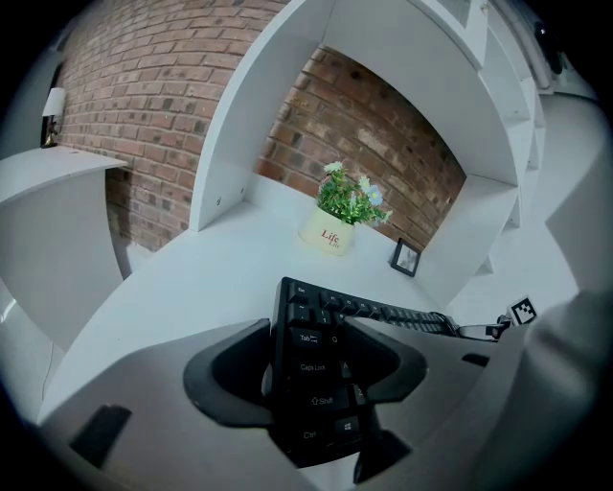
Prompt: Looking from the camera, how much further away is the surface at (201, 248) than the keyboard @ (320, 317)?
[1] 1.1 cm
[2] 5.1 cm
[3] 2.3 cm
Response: [2]

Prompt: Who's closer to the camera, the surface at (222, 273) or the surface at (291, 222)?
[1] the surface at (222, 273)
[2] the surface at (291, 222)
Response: [1]

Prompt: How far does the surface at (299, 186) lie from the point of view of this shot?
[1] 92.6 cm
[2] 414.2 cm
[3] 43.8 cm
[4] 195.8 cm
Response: [3]

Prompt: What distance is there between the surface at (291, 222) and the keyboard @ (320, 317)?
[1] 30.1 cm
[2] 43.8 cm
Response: [1]

